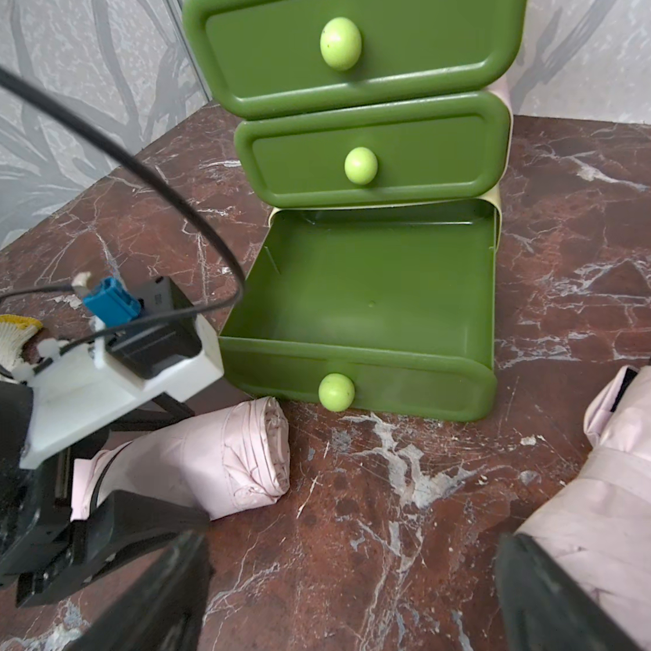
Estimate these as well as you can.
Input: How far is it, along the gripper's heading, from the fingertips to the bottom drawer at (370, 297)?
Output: Approx. 25.6 centimetres
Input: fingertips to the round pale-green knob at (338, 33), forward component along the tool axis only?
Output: Approx. 20.0 centimetres
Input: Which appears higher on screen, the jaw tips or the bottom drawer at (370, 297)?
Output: The bottom drawer at (370, 297)
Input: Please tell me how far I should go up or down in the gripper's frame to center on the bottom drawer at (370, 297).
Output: Down by 4.5 centimetres
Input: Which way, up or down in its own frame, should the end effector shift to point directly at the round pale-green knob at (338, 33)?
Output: Up
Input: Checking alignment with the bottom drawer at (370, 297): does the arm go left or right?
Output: Right
